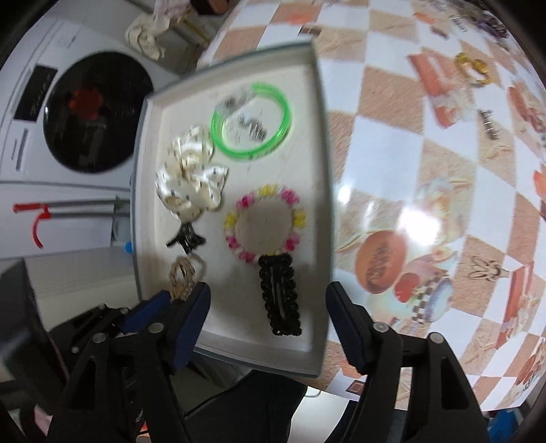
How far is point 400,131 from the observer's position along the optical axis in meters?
0.138

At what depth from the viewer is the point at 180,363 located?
0.066m

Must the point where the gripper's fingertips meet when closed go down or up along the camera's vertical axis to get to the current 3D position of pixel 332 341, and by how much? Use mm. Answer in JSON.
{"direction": "down", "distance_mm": 64}

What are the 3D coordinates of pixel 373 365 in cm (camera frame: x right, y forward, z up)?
(3.8, 5.7, -4.7)

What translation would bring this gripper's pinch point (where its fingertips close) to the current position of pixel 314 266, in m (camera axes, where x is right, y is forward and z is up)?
(0.037, 0.039, 0.008)

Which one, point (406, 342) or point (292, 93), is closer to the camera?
point (406, 342)

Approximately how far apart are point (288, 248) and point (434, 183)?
14.0 centimetres

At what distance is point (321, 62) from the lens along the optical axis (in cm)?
15.6

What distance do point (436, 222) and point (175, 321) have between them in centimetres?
19.3

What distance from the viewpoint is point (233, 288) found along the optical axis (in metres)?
0.196

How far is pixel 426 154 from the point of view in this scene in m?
0.131

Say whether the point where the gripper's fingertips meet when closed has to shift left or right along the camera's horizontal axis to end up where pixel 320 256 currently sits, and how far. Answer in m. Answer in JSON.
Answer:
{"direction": "right", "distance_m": 0.042}

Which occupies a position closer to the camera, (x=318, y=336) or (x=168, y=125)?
(x=318, y=336)

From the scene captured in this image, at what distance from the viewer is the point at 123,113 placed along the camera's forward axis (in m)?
0.574

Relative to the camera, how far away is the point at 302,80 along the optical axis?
161 millimetres

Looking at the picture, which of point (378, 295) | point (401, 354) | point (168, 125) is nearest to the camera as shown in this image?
point (401, 354)

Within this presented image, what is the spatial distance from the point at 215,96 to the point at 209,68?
3.6cm

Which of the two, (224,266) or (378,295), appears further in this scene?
(224,266)

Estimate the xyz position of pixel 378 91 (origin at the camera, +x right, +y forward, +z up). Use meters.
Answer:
(0.102, 0.140, 0.130)

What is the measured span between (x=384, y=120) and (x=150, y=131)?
0.262 meters

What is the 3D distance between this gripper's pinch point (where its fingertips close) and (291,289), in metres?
0.039

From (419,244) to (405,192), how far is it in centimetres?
4.4

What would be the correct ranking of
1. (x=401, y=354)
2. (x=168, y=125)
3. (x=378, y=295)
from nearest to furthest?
(x=401, y=354) < (x=378, y=295) < (x=168, y=125)

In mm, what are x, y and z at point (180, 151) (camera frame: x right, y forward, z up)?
(-85, 183, 80)

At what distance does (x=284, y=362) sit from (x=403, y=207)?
16.9 centimetres

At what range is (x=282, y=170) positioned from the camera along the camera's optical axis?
17.2cm

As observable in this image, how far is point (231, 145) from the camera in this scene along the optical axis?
0.613 feet
